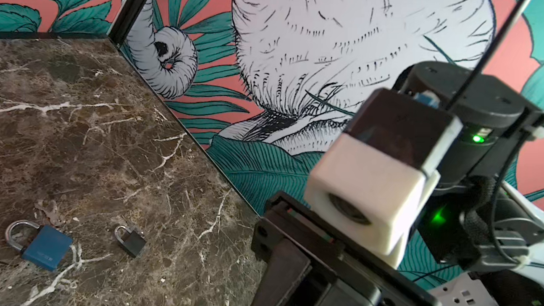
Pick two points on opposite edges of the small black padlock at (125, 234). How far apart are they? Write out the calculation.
Actual size ≈ 5.2 cm
Opposite edges: (117, 227), (142, 248)
Size in the image = sqrt((142 - 117)^2 + (248 - 227)^2) = 33 px
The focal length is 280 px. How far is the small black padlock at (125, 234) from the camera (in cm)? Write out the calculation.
Depth = focal length * actual size / size in the image = 280 * 5.2 / 33 = 44.1 cm
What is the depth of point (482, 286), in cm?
37.2
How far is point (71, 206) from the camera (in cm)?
41.7
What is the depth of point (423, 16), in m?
0.528
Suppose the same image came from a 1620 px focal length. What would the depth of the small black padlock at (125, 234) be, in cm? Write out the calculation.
Depth = focal length * actual size / size in the image = 1620 * 5.2 / 33 = 255.3 cm
